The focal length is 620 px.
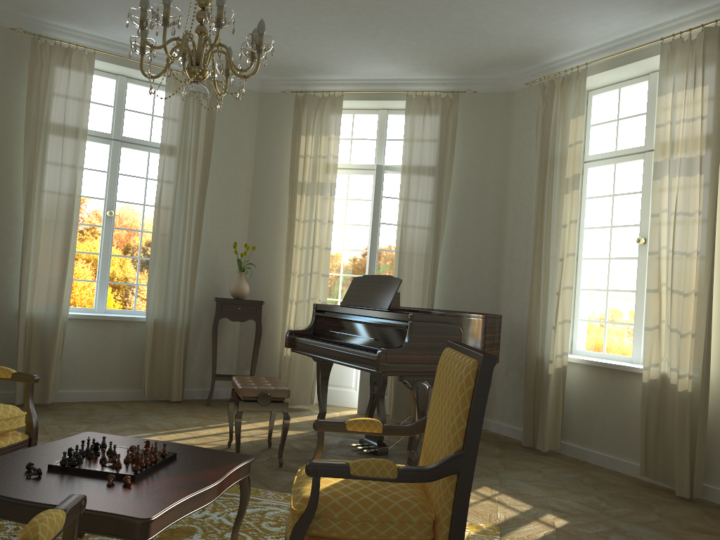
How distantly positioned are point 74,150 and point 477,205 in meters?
4.01

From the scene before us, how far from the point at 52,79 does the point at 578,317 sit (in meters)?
5.44

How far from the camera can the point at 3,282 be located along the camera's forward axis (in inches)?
229

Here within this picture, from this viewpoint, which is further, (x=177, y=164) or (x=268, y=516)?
(x=177, y=164)

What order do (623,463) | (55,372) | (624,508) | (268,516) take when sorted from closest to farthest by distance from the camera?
(268,516) → (624,508) → (623,463) → (55,372)

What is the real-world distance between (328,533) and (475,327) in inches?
111

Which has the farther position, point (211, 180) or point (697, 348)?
point (211, 180)

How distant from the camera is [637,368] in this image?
195 inches

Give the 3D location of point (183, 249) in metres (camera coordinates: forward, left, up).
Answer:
(6.48, 1.83, 0.22)

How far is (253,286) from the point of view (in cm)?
702

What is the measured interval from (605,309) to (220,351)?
402cm

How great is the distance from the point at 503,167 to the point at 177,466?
16.0 ft

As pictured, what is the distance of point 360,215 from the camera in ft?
23.4

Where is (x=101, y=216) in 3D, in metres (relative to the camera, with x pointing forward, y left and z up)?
(6.56, 2.72, 0.57)

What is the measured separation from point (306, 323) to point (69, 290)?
234 cm

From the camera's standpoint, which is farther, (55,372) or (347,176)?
(347,176)

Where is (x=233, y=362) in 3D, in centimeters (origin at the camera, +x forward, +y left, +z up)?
(700, 142, -104)

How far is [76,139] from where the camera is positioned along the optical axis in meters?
5.92

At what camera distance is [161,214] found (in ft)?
21.2

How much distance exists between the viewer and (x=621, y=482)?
472 centimetres

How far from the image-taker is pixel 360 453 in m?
5.00

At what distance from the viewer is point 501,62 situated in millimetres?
6015

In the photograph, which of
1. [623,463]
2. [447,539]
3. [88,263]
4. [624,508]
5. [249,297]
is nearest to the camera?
[447,539]
